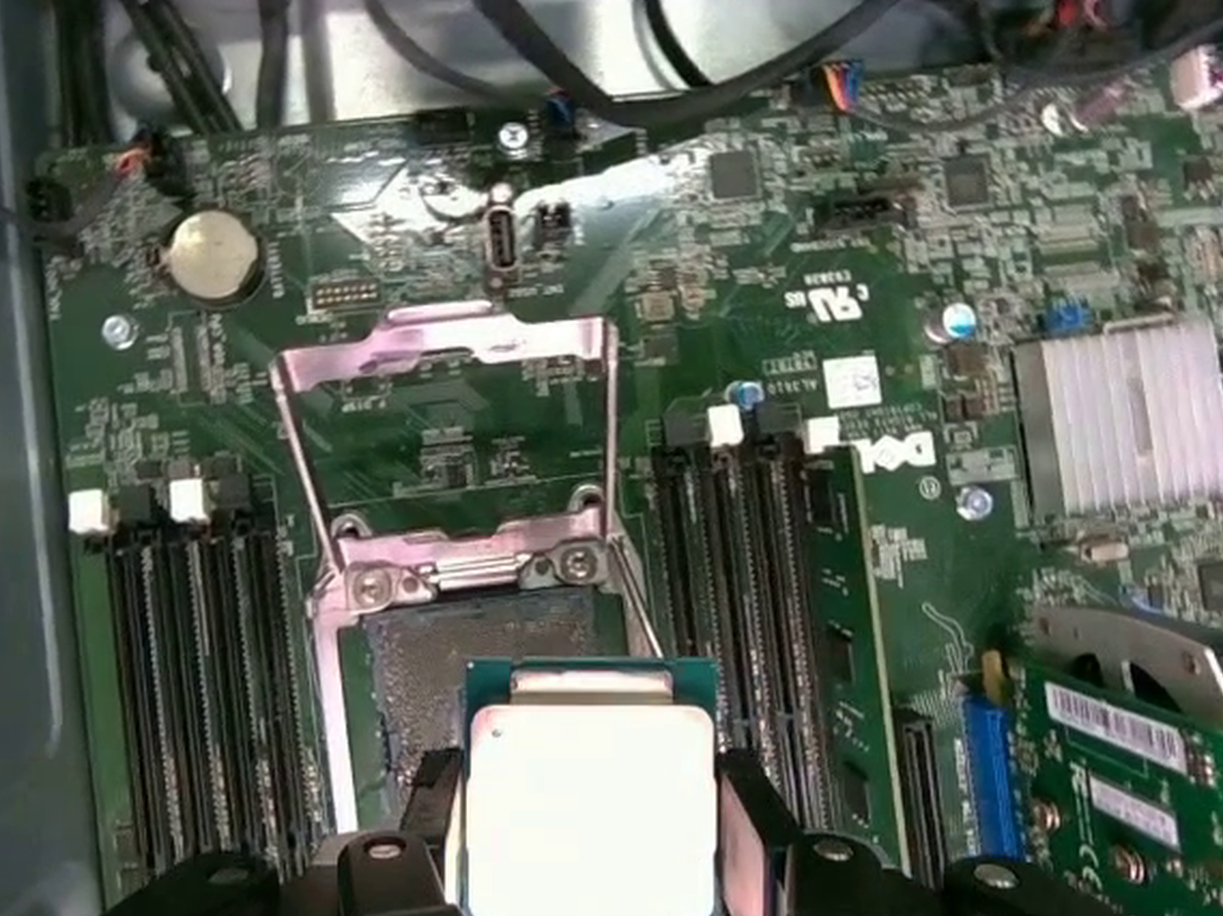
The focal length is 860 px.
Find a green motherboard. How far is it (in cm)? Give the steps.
Pixel: (712, 349)
Edge pixels: (72, 501), (1037, 478)
Span in the image = √((1037 − 72)² + (501 − 478)²) = 965 px
Physical span ≈ 22.1 cm
Depth = focal length × physical span ÷ span in the image = 860 × 22.1 ÷ 965 = 19.7 cm
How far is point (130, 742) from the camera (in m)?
0.188
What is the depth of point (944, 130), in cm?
20.5
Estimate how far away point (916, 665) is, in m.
0.204
